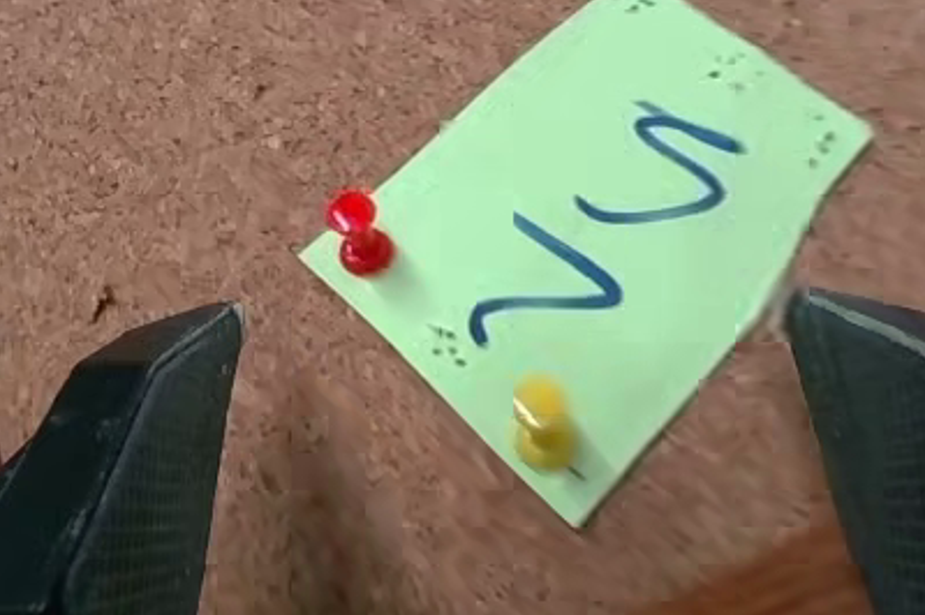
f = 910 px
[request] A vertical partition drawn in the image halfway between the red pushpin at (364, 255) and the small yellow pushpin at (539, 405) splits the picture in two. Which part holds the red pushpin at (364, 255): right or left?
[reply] Left.
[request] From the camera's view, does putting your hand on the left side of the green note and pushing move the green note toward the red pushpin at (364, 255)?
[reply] No.
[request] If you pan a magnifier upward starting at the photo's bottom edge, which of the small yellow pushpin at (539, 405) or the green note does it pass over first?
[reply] The small yellow pushpin.
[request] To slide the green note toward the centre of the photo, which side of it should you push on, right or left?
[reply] Right.
